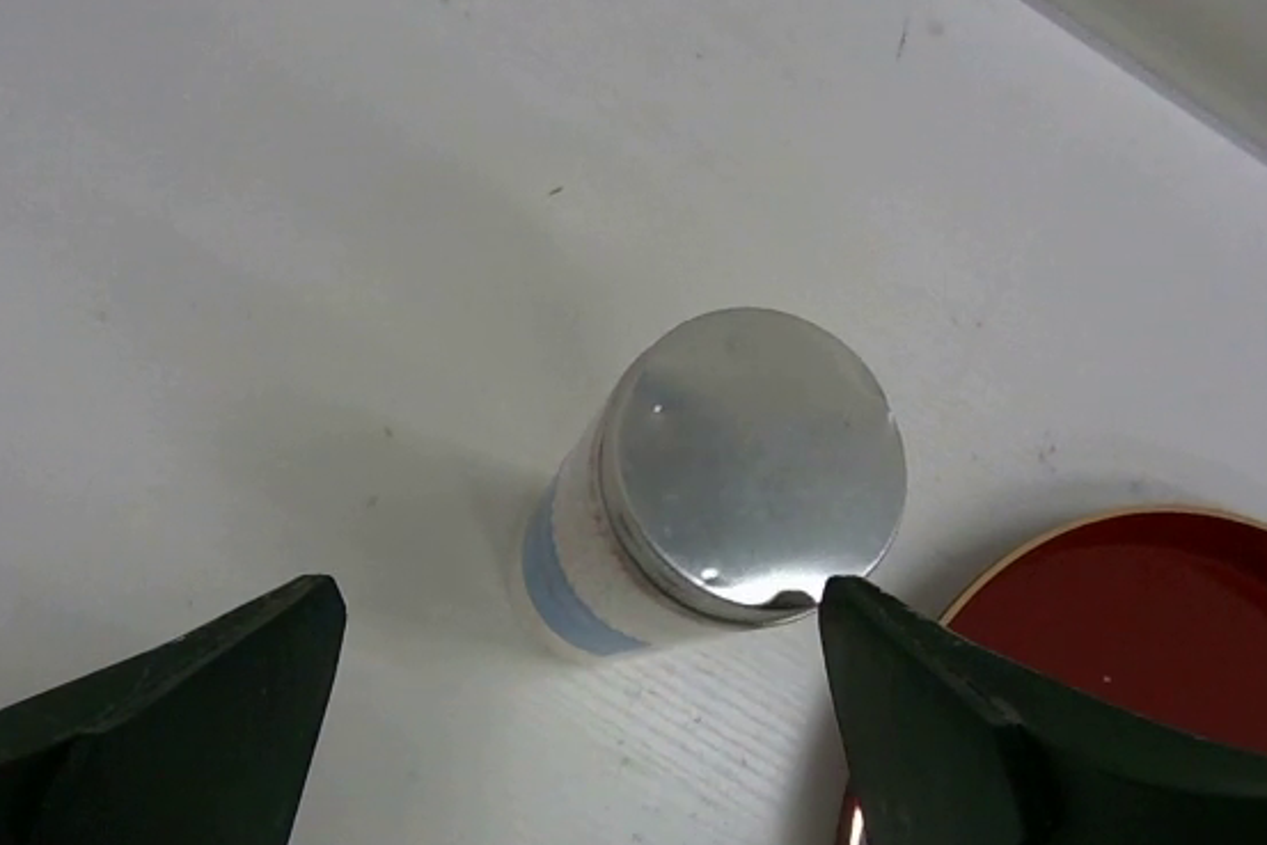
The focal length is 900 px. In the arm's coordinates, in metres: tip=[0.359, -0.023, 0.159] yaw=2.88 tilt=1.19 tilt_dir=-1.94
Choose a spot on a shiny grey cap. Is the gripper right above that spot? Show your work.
Shiny grey cap: at (750, 466)
Going straight down, the gripper lands at: (472, 676)
Error right in the picture ≈ 0.030 m
Error up in the picture ≈ 0.025 m
Picture right, in the arm's axes = (cos(yaw), sin(yaw)) = (cos(2.88), sin(2.88)) = (-0.966, 0.259)
Picture up, in the arm's axes = (-sin(yaw), cos(yaw)) = (-0.259, -0.966)
Move = error right × picture right + error up × picture up = 0.030 × (-0.966, 0.259) + 0.025 × (-0.259, -0.966) = (-0.035, -0.016) m
Target = tip + move = (0.359, -0.023) + (-0.035, -0.016) = (0.324, -0.039) m
Distance to move = √((-0.035)² + (-0.016)²) = 0.038 m
Lined up (within 0.02 m)? 0.038 ≥ 0.02, so no
